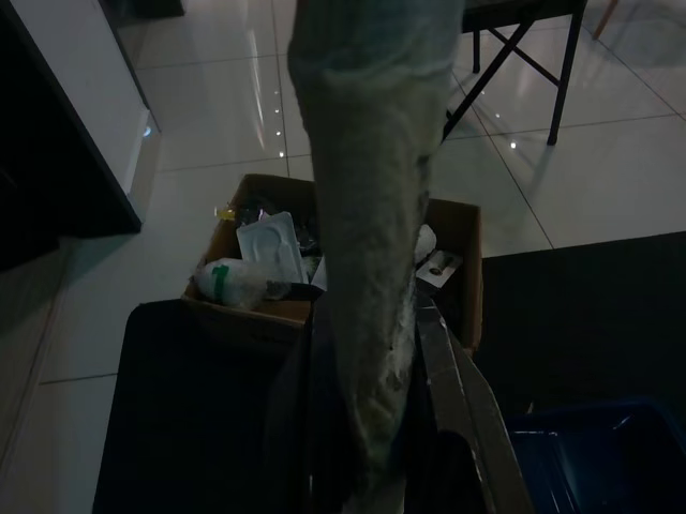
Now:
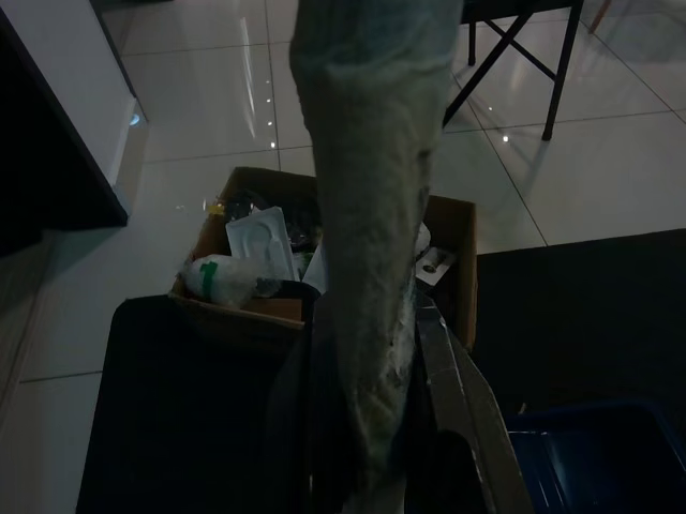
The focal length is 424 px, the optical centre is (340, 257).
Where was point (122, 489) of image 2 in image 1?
[137, 488]
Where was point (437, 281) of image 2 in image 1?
[444, 283]
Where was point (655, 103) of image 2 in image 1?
[660, 107]
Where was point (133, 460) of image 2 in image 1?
[147, 460]
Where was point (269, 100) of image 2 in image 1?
[278, 110]
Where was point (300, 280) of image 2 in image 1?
[309, 282]
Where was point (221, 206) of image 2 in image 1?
[232, 211]
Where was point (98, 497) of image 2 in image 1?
[113, 495]
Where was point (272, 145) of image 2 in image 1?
[281, 154]
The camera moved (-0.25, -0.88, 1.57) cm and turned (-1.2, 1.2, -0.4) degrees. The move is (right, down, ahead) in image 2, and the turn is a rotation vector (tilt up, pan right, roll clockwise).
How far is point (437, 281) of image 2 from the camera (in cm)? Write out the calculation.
Same point in image 1: (444, 283)
Lens distortion: small
Without the rotation = (444, 283) rotated by (1.2, -1.2, 0.4) degrees = (434, 275)
Disparity in y = 275 - 281 = -6 px, too small to triangulate
Depth by eye: about 68.1 cm
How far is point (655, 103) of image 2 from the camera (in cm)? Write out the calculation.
Same point in image 1: (660, 107)
Lens distortion: too large to triangulate
Depth by eye: about 113.0 cm
